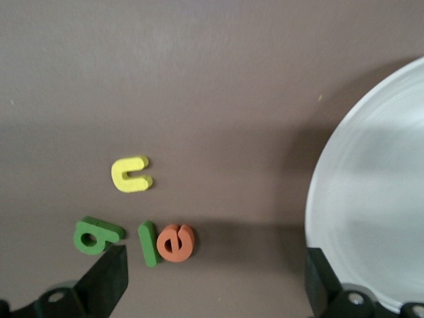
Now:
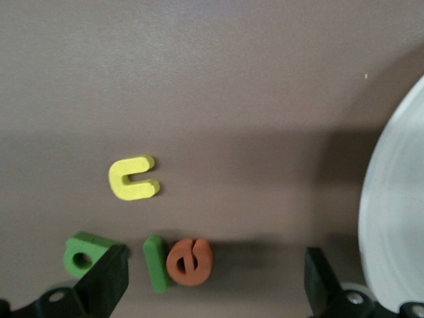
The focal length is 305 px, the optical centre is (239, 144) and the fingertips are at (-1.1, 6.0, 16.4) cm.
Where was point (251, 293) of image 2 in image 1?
[225, 267]
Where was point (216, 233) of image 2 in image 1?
[197, 219]
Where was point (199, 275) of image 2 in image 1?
[182, 254]
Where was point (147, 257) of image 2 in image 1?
[141, 238]
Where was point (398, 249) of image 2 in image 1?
[342, 233]
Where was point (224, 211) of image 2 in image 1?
[203, 201]
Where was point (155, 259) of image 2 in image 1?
[147, 240]
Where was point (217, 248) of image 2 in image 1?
[197, 231]
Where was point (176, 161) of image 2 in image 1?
[166, 160]
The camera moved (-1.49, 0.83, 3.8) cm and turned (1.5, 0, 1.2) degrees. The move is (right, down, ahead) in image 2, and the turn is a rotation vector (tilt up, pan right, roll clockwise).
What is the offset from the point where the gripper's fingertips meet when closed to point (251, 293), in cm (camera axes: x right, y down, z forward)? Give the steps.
In image 1: (225, 267)
Lens distortion: small
Corrected for the turn = (225, 267) rotated by (-1.5, 0, -1.2) degrees = (228, 277)
Disparity in x = 228 - 251 = -23 px
Pixels from centre = 228 - 239 = -11 px
Depth = (focal length * move right - pixels from centre * move ahead) / disparity = (305 * (-1.49) - (-11) * 3.8) / (-23) = (-454.45 - (-41.8)) / (-23) = -412.65 / (-23) = 17.9 cm
Right of the camera = (x - centre x) * depth / focal length = (251 - 239) * 17.9 / 305 = 0.7 cm
Down from the camera = (y - centre y) * depth / focal length = (293 - 144) * 17.9 / 305 = 8.7 cm
From the fingertips = (right, down, depth) - fingertips = (0.7, 8.7, 17.9) - (-1.1, 6.0, 16.4) = (1.8, 2.7, 1.5) cm
Between the fingers? no
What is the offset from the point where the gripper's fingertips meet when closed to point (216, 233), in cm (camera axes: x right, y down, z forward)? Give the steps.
In image 1: (197, 219)
Lens distortion: small
Corrected for the turn = (197, 219) rotated by (-1.5, 0, -1.2) degrees = (198, 228)
Disparity in x = 198 - 216 = -18 px
Pixels from centre = 198 - 239 = -41 px
Depth = (focal length * move right - pixels from centre * move ahead) / disparity = (305 * (-1.49) - (-41) * 3.8) / (-18) = (-454.45 - (-155.8)) / (-18) = -298.65 / (-18) = 16.6 cm
Right of the camera = (x - centre x) * depth / focal length = (216 - 239) * 16.6 / 305 = -1.3 cm
Down from the camera = (y - centre y) * depth / focal length = (233 - 144) * 16.6 / 305 = 4.8 cm
From the fingertips = (right, down, depth) - fingertips = (-1.3, 4.8, 16.6) - (-1.1, 6.0, 16.4) = (-0.2, -1.2, 0.2) cm
Between the fingers? maybe
